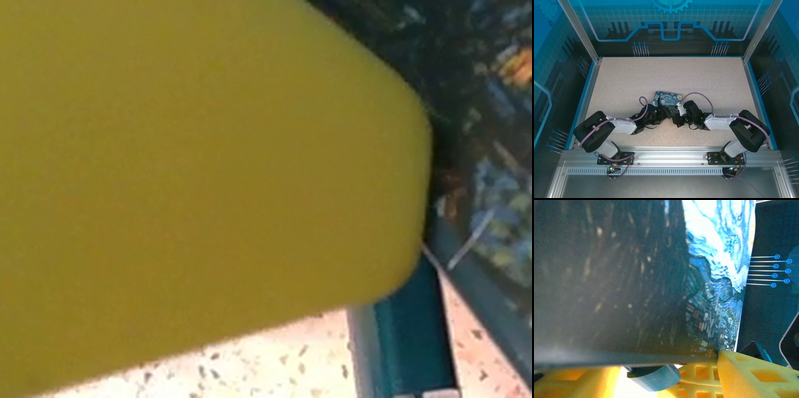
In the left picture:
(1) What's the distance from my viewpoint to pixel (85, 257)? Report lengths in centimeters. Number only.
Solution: 4.4
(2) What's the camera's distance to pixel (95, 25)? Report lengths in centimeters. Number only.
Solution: 4.4
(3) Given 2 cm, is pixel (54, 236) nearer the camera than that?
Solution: no
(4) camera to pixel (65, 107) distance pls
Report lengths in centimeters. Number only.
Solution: 4.2
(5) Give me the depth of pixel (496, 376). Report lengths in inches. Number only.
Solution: 5.1
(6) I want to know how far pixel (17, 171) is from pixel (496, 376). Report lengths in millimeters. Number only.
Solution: 107
